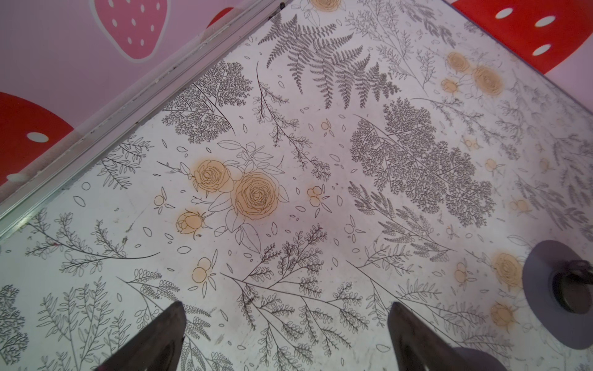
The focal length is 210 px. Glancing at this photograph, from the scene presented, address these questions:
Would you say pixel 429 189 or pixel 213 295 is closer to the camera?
pixel 213 295

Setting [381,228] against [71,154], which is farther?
[71,154]

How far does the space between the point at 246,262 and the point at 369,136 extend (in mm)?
161

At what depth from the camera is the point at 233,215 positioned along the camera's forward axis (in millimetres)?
172

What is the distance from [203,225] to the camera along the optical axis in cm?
16.7

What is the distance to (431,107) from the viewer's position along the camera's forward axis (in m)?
0.228

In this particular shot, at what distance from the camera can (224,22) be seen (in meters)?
0.272

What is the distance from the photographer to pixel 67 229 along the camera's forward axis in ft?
0.505

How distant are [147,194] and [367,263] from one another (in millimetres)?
188

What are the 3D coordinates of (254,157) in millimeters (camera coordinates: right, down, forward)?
(-31, -31, 186)

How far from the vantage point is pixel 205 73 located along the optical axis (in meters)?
0.202

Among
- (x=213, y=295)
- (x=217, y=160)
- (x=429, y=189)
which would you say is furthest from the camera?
(x=429, y=189)

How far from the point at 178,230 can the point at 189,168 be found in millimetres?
49

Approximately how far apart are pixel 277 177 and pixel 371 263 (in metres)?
0.106

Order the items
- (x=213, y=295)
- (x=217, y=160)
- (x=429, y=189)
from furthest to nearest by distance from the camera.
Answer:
1. (x=429, y=189)
2. (x=217, y=160)
3. (x=213, y=295)

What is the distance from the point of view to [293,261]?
6.65 inches

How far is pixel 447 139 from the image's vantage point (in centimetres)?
22.0

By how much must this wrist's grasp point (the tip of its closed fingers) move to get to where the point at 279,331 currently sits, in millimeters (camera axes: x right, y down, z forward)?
(-5, 44, 61)

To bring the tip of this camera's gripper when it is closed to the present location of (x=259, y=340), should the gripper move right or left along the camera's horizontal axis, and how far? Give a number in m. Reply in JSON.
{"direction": "left", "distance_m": 0.020}

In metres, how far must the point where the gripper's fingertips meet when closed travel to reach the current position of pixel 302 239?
0.083

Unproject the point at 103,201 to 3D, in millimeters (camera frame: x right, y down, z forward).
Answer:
(-144, 5, 162)

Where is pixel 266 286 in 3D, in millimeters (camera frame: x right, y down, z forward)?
(-17, 67, 162)

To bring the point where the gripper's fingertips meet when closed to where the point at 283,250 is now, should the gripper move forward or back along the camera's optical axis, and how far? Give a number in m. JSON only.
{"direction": "forward", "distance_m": 0.076}

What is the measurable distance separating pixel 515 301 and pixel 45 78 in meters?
0.438

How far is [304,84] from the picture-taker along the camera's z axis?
213mm

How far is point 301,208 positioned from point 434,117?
6.97 inches

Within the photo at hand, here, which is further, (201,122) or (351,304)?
(201,122)
